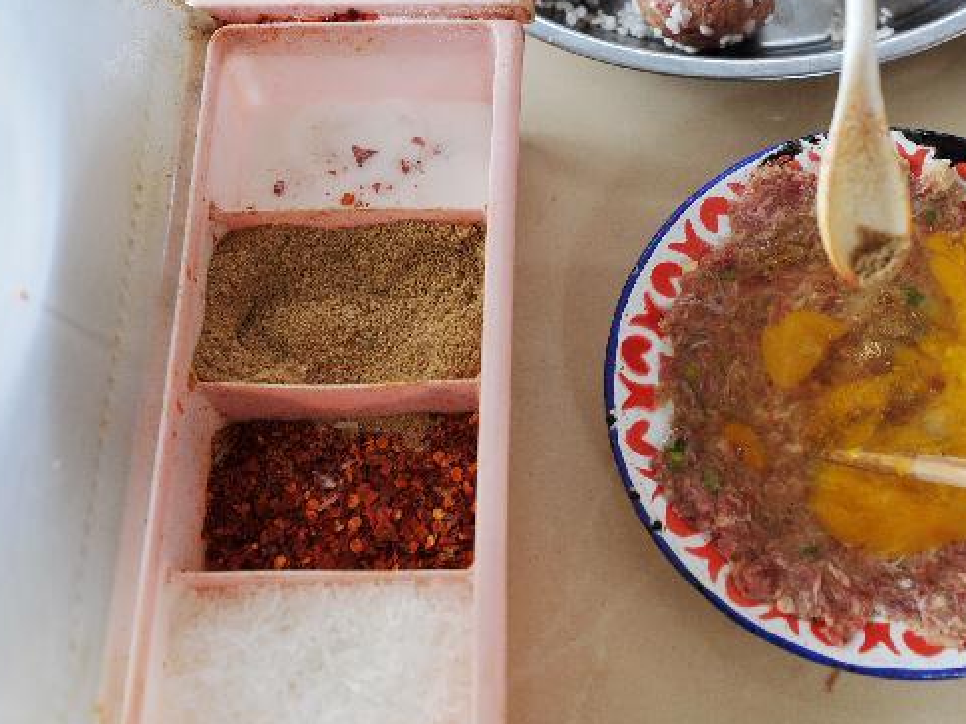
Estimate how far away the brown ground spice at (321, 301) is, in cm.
37.5
